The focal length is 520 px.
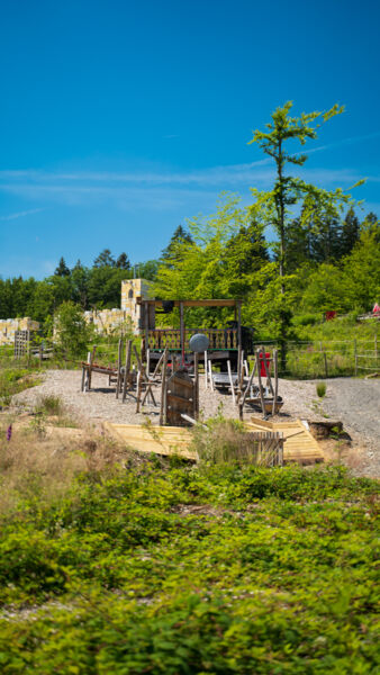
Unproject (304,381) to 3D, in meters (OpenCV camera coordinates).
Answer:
(4.53, 1.76, 20.48)

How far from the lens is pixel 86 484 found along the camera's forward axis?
5.82m

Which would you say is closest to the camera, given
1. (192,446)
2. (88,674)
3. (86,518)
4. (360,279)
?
(88,674)

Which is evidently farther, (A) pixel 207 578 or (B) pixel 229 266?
(B) pixel 229 266

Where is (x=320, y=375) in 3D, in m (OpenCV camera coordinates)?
(5.74, 1.65, 22.64)

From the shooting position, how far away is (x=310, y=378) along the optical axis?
22.1m

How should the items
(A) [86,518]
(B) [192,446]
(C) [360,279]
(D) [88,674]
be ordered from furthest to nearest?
(C) [360,279] → (B) [192,446] → (A) [86,518] → (D) [88,674]

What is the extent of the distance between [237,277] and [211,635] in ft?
80.5

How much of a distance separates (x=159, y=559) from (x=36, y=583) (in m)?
0.96

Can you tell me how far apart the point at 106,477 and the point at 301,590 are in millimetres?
3381

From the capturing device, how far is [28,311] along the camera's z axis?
5481cm

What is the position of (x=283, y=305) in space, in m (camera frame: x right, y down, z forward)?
(4.18, -1.43, 22.97)

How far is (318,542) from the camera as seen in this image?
14.6ft

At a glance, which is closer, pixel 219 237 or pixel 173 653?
pixel 173 653

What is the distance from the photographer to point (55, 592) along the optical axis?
3.80 m

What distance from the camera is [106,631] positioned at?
107 inches

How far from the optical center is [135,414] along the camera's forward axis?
12344 mm

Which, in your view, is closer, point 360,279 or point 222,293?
point 222,293

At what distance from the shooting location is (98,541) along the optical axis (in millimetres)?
4461

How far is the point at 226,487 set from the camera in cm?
647

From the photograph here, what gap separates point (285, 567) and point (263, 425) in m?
6.23

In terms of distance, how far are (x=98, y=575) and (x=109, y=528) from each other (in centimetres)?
102

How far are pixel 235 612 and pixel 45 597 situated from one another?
5.00 ft
